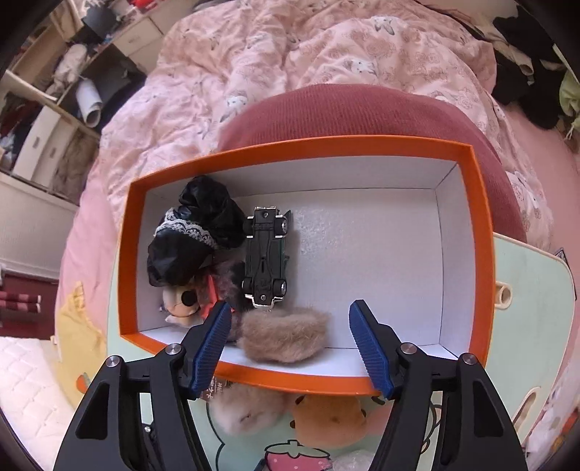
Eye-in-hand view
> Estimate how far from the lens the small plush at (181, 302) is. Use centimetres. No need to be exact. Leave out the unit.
16
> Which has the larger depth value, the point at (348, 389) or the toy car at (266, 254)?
toy car at (266, 254)
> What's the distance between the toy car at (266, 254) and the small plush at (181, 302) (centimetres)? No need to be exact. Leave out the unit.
8
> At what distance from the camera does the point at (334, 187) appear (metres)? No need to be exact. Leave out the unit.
0.16
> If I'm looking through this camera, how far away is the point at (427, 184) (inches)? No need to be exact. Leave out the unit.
5
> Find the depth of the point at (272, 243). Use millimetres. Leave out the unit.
152
